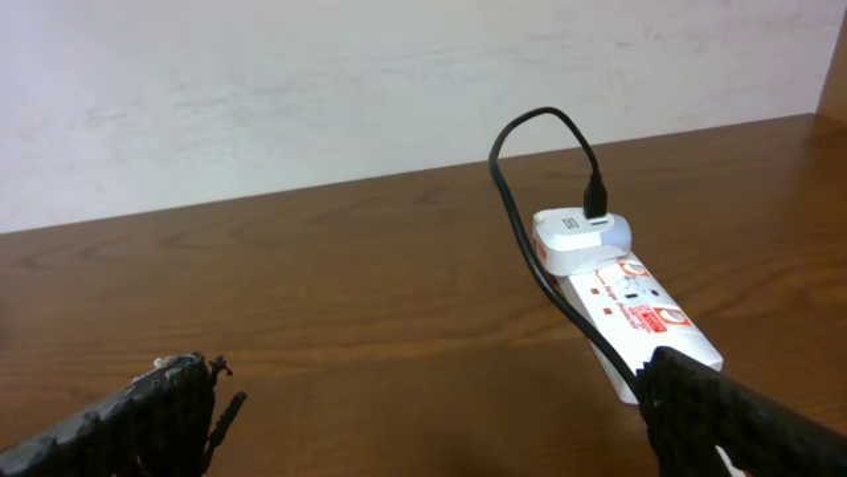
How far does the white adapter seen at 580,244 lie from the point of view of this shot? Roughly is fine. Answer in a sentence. The distance between the camera and the white adapter seen at 580,244 comes out to 325 millimeters.
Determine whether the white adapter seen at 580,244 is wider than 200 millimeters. no
